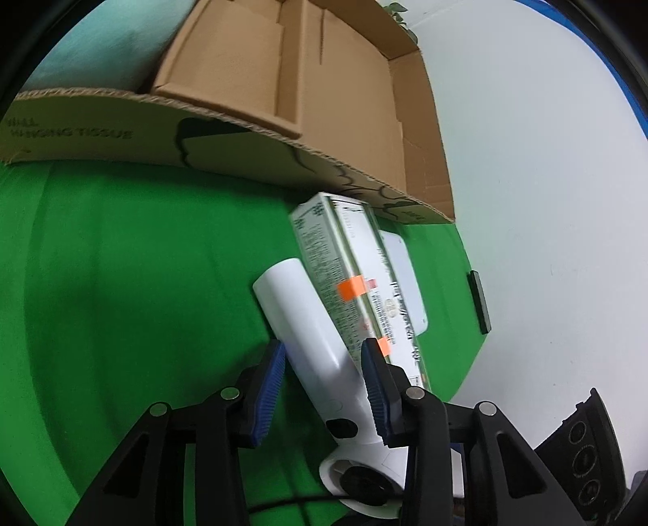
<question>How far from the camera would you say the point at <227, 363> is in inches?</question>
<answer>5.0</answer>
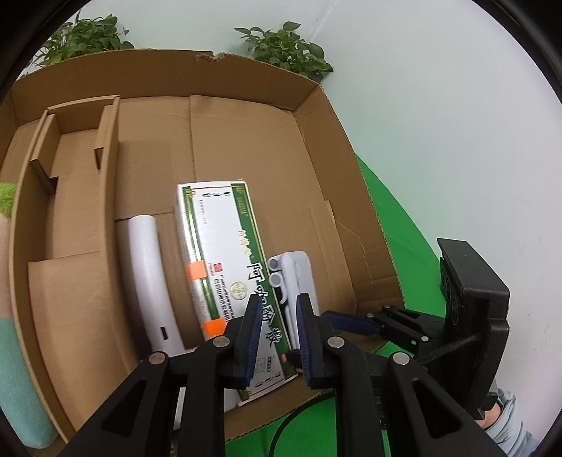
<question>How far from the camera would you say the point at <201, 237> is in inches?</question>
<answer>6.1</answer>
